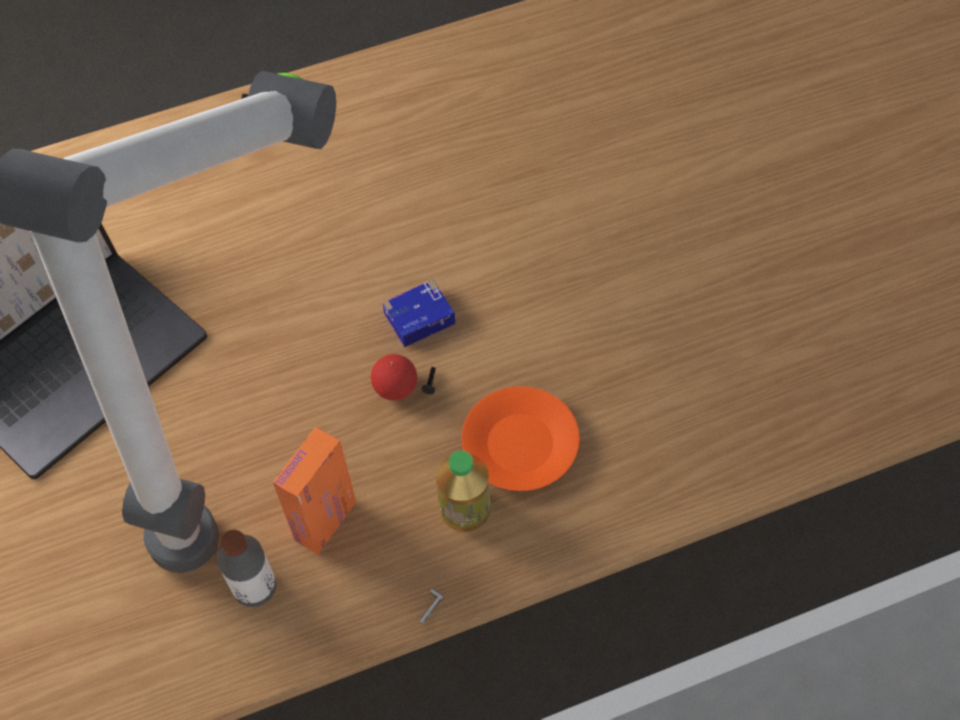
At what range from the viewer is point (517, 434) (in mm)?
1813

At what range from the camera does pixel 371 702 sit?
2256 mm

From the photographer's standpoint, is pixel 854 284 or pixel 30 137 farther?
pixel 30 137

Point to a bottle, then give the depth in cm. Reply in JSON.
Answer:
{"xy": [246, 569], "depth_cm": 160.7}

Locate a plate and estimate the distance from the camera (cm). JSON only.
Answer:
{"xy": [522, 437], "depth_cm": 181.0}

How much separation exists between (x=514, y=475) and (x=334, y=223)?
515mm

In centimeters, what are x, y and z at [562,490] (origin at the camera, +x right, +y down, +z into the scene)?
(11.2, 17.6, 177.1)

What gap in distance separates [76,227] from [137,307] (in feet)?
2.47

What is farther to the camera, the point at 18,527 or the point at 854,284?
the point at 854,284

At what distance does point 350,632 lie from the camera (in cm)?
167.7

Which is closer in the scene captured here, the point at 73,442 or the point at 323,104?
the point at 323,104

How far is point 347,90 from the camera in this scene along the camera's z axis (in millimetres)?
2156

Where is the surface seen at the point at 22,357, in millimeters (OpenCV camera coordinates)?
(-660, -4, 1891)

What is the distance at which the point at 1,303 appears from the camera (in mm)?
1867

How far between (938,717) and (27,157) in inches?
50.25

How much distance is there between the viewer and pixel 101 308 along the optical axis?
4.292ft

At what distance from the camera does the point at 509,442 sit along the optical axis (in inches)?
71.12

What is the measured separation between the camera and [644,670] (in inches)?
89.40

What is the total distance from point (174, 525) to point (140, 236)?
22.81 inches
